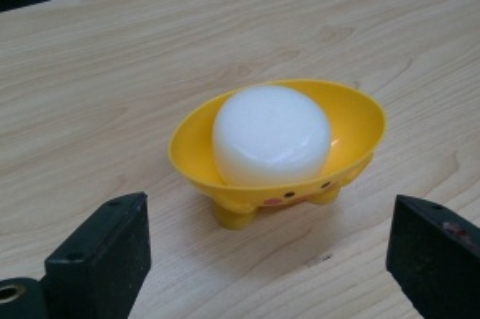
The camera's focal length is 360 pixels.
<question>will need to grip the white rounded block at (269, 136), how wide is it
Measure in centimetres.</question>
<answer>Roughly 6.2 cm</answer>
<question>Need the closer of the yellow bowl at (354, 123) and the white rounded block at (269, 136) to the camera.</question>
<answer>The white rounded block</answer>
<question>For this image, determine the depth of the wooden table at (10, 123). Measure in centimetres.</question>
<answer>Roughly 26.7 cm</answer>
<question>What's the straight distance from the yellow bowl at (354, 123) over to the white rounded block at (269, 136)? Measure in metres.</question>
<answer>Roughly 0.070 m</answer>
